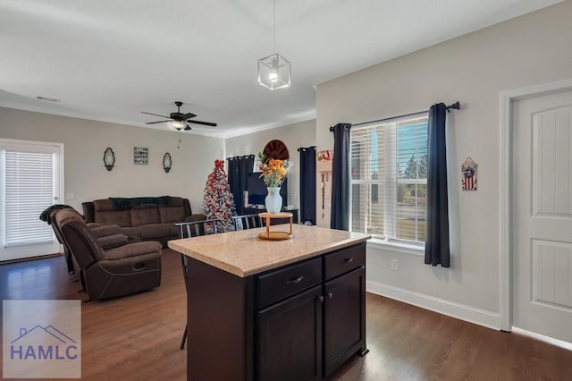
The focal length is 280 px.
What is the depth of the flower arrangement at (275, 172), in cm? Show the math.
Endpoints: (273, 158), (273, 187)
True size ≈ 21.5 cm
Apparent size = 187 - 158 = 29 px
Distance from the camera = focal length * true size / apparent size = 280 * 21.5 / 29 = 207.6 cm
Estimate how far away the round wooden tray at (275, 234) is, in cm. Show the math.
Endpoints: (258, 236), (292, 235)
True size ≈ 25.0 cm
Apparent size = sqrt((292 - 258)^2 + (236 - 235)^2) = 34 px
Distance from the camera = focal length * true size / apparent size = 280 * 25.0 / 34 = 205.9 cm
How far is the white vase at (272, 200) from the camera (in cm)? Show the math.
Endpoints: (273, 186), (273, 214)
True size ≈ 20.8 cm
Apparent size = 214 - 186 = 28 px
Distance from the camera = focal length * true size / apparent size = 280 * 20.8 / 28 = 208.0 cm
